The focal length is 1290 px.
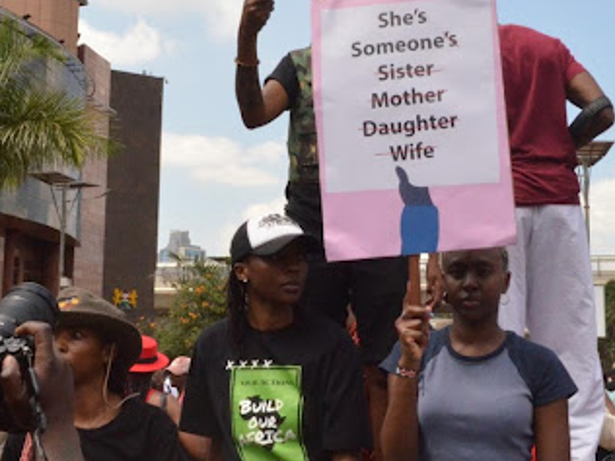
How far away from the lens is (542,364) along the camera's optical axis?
13.5 ft

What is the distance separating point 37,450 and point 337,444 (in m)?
1.83

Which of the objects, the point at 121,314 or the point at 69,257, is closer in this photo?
the point at 121,314

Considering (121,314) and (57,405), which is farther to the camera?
(121,314)

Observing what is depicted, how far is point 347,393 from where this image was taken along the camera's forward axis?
13.8ft

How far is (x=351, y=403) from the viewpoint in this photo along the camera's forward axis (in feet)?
13.7

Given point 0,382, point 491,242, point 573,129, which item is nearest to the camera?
point 0,382

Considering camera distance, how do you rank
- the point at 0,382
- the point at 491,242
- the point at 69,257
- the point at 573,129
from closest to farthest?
the point at 0,382 → the point at 491,242 → the point at 573,129 → the point at 69,257

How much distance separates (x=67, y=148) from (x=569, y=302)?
53.2 ft

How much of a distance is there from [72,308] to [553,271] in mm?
1819

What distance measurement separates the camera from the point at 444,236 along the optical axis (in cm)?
417

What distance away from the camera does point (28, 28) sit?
128 ft

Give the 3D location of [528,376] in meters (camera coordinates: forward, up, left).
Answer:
(4.10, -0.46, -0.70)

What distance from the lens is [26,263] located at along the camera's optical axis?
43351 mm

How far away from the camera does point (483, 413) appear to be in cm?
403

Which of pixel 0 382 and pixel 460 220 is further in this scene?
pixel 460 220

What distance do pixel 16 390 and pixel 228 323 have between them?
6.97ft

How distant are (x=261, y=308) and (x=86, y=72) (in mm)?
43505

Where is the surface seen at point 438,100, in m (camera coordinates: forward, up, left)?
(4.26, 0.43, -0.44)

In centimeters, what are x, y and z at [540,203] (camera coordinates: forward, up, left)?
(494, 10, -90)

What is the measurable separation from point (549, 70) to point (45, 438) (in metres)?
3.11

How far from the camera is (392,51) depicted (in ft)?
14.2

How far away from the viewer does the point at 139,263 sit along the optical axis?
74.9 m
